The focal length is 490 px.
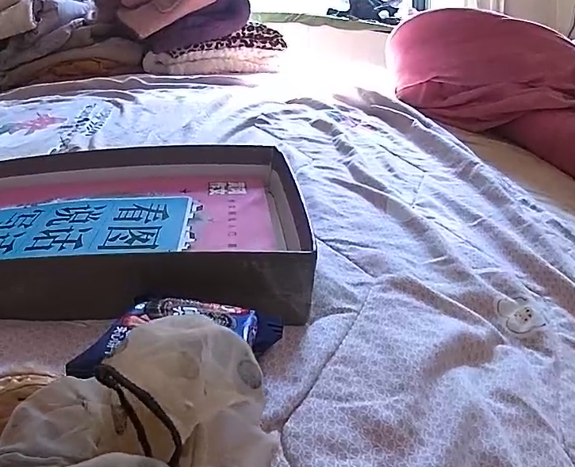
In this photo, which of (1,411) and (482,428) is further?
(482,428)

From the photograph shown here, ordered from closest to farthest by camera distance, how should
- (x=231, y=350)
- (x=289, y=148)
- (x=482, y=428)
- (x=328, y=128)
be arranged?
(x=231, y=350), (x=482, y=428), (x=289, y=148), (x=328, y=128)

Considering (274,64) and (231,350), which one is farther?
(274,64)

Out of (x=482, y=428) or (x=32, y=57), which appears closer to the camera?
(x=482, y=428)

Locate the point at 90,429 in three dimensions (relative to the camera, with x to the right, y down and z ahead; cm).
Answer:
(-4.2, 4.2, 9.3)

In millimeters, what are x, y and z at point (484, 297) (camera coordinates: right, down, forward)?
(118, 29, 273)

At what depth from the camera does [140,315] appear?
183 mm

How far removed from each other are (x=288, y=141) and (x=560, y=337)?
390 millimetres

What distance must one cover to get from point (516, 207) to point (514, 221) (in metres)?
0.021

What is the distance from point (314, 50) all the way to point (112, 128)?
2.467m

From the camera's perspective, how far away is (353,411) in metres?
0.178

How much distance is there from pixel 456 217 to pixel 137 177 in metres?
0.277

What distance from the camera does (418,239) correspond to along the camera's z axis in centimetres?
34.3

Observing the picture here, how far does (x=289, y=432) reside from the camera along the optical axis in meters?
0.165

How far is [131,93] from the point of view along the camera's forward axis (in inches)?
30.86

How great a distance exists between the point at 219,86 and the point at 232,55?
0.457 meters

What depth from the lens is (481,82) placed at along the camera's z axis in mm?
796

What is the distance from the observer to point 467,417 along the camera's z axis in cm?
17.8

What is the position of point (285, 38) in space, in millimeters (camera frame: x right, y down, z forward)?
(29, -579, 1367)

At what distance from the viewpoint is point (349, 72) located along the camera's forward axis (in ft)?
4.175

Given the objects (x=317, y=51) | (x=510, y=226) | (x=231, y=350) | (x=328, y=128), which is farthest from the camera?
(x=317, y=51)

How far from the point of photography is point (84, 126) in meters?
0.613

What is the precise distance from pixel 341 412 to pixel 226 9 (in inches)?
49.77
